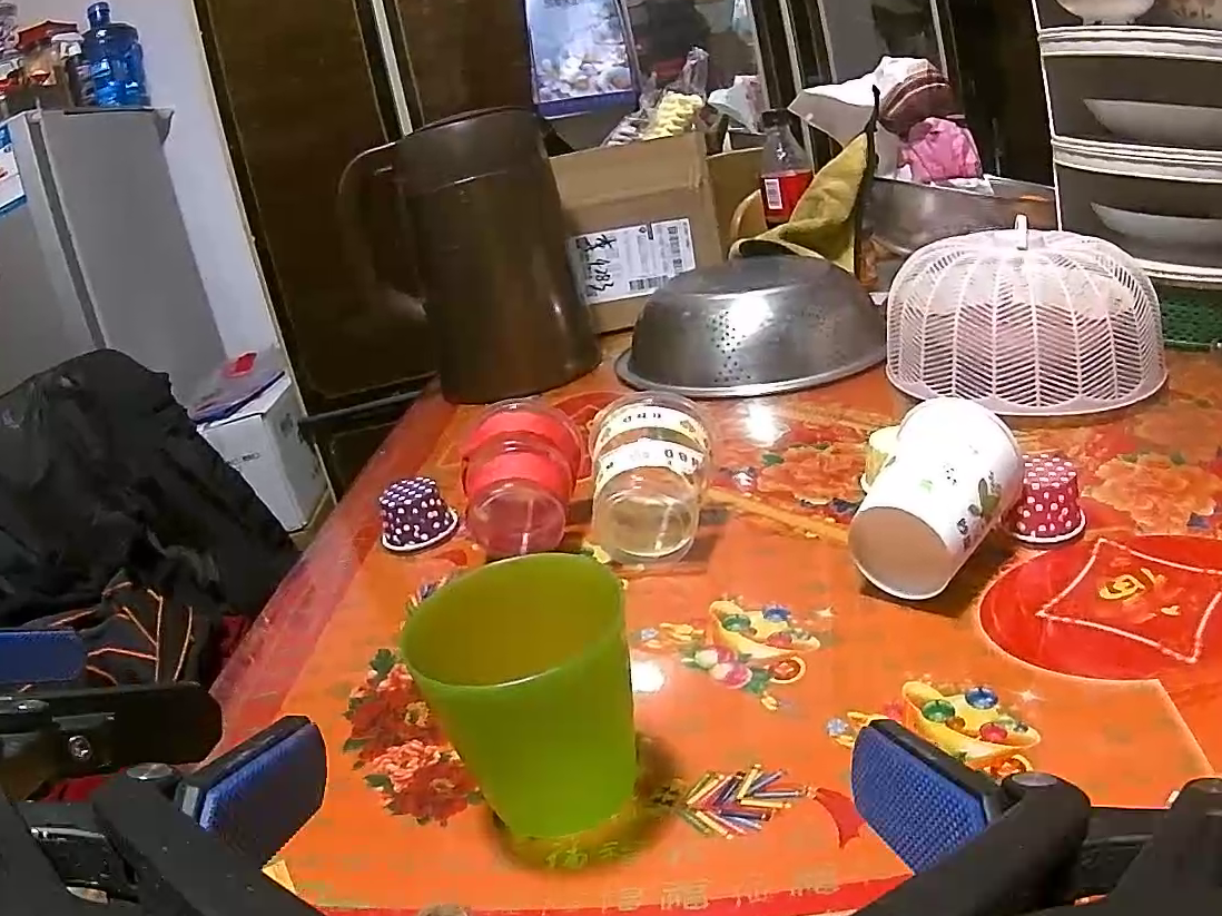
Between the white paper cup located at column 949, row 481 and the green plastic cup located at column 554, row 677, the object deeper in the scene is the white paper cup.
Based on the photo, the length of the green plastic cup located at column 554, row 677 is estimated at 0.099 meters.
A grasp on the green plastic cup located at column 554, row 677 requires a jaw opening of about 0.063 meters.
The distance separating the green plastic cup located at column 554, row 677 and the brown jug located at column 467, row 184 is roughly 0.558 meters.
